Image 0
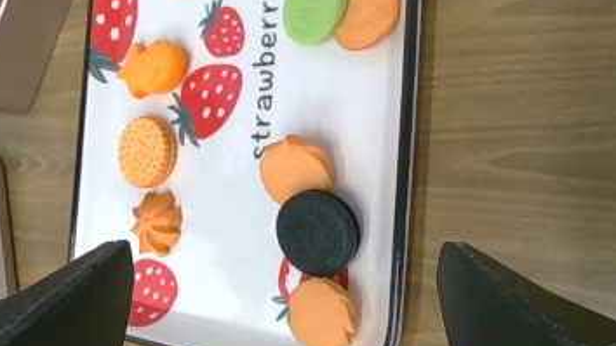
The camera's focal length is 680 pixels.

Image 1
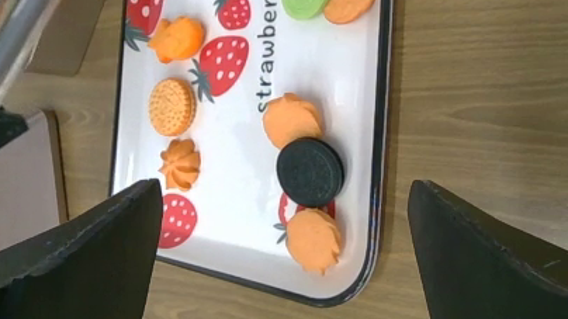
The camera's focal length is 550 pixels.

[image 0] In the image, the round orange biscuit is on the left.
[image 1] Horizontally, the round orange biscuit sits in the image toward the left.
